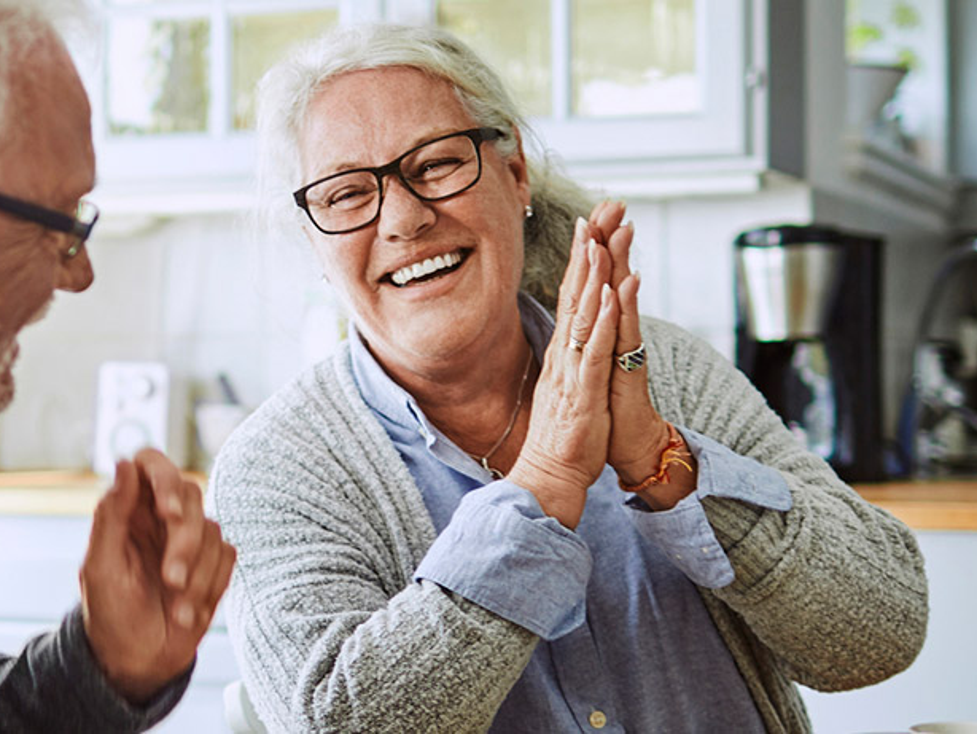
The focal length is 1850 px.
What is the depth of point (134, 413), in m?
3.39
